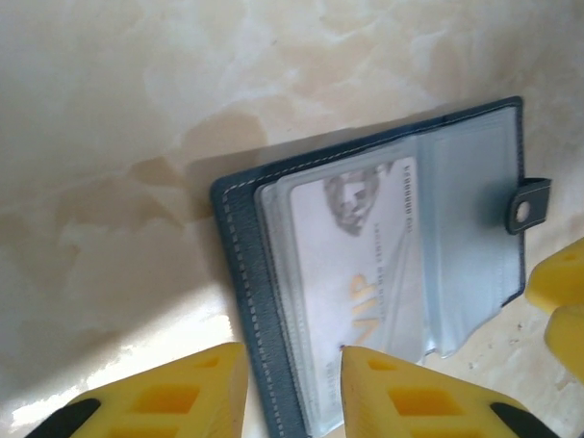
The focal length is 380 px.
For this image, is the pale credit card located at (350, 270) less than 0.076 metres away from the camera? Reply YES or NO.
NO

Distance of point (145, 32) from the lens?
0.095 metres

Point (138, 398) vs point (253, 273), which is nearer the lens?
point (138, 398)

